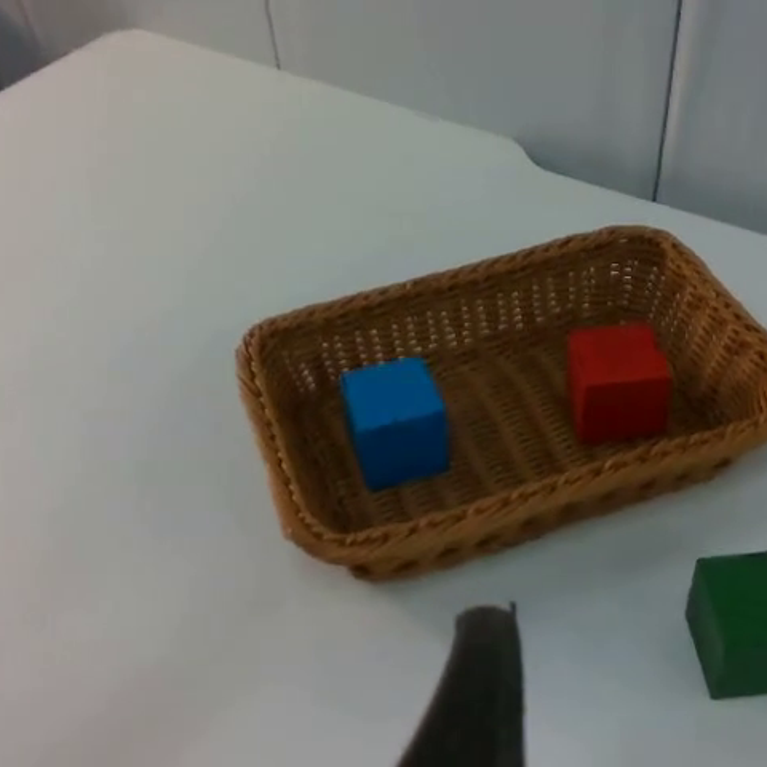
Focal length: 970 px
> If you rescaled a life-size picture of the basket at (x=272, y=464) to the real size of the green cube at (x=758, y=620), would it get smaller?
Yes.
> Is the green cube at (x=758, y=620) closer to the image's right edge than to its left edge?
Yes.
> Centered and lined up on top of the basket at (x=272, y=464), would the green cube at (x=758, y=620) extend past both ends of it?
No.
